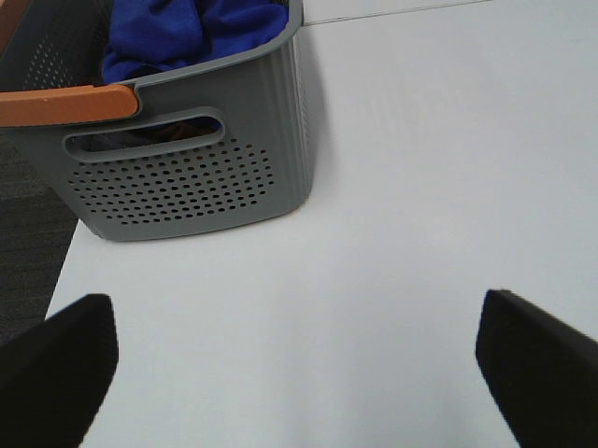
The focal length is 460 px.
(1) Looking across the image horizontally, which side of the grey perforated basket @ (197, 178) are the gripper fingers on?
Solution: right
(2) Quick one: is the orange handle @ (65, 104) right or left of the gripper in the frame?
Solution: left
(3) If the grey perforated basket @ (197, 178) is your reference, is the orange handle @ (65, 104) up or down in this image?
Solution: up
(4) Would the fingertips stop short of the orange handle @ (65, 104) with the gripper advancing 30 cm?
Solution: no
